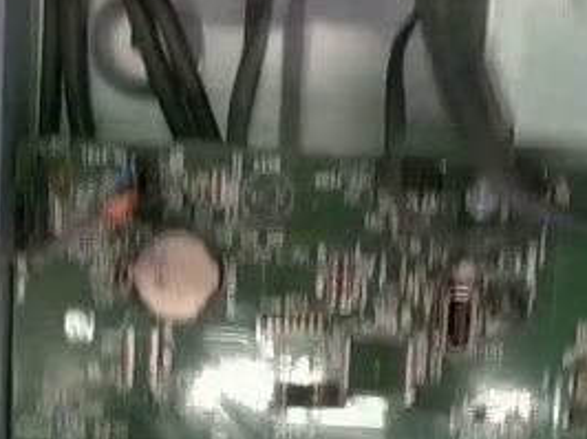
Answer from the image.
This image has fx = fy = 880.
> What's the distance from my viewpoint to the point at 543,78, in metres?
0.121
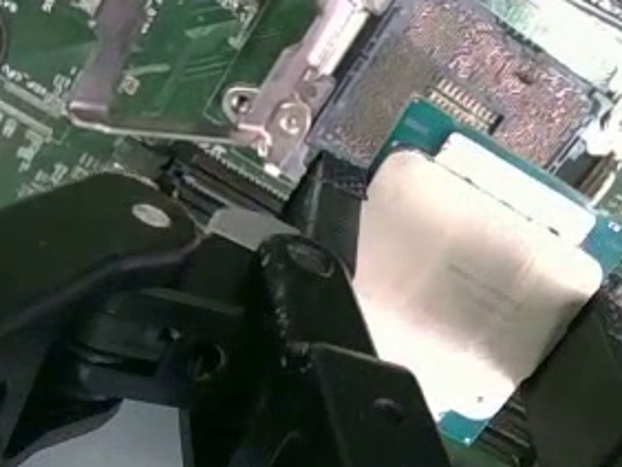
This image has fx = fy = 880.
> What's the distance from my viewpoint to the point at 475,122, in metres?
0.225
